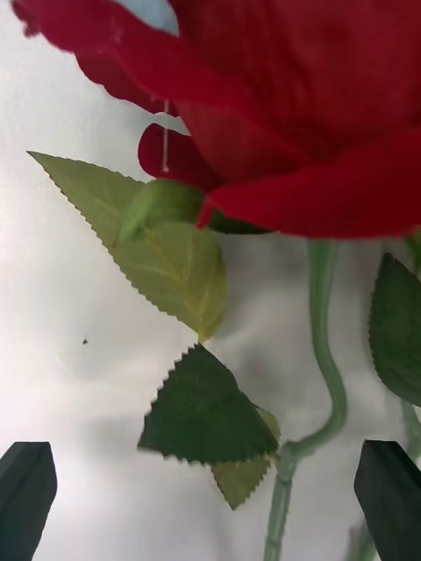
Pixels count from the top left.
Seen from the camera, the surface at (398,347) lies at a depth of 11.6 centimeters.
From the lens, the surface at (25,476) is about 8.5 centimeters away.
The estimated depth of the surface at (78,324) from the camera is 12.6 centimeters.
